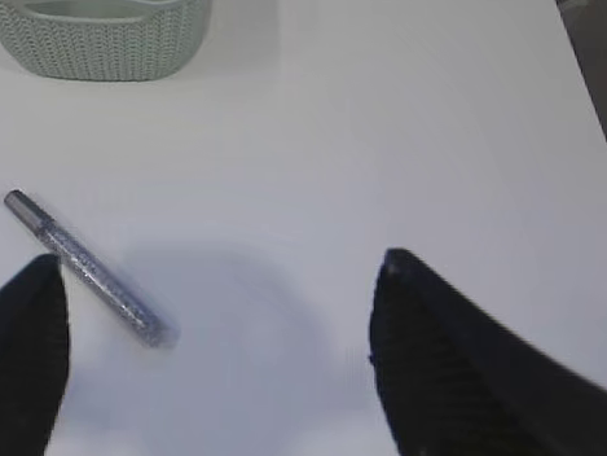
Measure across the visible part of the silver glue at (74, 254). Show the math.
True span: about 13.0 cm
Edge pixels: (10, 191), (163, 342)
Span in pixels = sqrt((163 - 10)^2 + (342 - 191)^2) = 215 px
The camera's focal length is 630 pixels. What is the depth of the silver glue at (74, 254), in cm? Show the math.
Distance = focal length * true span / span in pixels = 630 * 13.0 / 215 = 38.1 cm
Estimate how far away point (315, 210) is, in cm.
41.1
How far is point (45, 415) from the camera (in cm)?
10.6
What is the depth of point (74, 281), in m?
0.372
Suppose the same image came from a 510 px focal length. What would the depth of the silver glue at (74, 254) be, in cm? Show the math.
Distance = focal length * true span / span in pixels = 510 * 13.0 / 215 = 30.8 cm
